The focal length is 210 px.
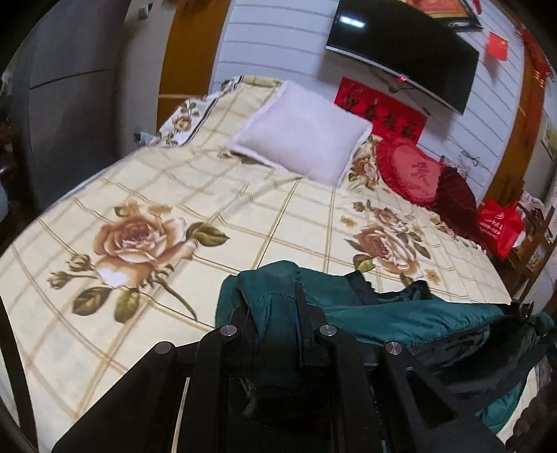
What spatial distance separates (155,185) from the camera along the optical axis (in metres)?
0.399

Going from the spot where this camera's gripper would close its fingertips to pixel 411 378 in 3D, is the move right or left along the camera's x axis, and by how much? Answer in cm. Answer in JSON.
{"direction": "right", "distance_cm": 4.6}

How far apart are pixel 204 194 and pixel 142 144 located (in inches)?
42.11

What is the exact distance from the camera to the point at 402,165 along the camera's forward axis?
848mm

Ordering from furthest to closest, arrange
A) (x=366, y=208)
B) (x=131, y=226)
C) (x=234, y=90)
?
(x=234, y=90)
(x=366, y=208)
(x=131, y=226)

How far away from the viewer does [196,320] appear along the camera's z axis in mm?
224

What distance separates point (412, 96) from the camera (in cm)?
72.5

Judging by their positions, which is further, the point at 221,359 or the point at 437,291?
the point at 437,291

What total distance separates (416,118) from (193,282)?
3.782ft

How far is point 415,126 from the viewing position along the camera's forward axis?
818 mm

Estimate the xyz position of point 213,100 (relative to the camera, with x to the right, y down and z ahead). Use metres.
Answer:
(-0.234, -0.488, 0.665)

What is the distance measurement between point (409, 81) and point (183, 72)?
1.073 meters

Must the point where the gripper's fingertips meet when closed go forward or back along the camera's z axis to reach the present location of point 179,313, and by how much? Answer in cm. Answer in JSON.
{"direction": "forward", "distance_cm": 9.3}

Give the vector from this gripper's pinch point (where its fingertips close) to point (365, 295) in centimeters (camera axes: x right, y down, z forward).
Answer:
(12.2, 5.3, 14.1)

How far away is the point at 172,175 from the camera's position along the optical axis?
1.450 ft

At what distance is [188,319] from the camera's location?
222 millimetres

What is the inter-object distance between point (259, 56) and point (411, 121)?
79.8cm

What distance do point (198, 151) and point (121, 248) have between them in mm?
423

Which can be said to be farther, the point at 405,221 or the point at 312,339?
the point at 405,221

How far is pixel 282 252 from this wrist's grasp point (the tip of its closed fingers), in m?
0.226

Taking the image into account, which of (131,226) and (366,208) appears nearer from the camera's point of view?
(131,226)

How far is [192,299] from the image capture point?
0.245 metres

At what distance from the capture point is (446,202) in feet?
2.715

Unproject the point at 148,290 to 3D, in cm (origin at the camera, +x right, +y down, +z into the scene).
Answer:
(-16.5, 7.4, 23.3)

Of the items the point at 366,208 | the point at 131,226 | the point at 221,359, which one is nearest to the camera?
the point at 221,359

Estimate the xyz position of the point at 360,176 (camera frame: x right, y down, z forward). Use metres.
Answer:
(0.341, -0.226, 0.807)

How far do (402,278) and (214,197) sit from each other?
41.6 centimetres
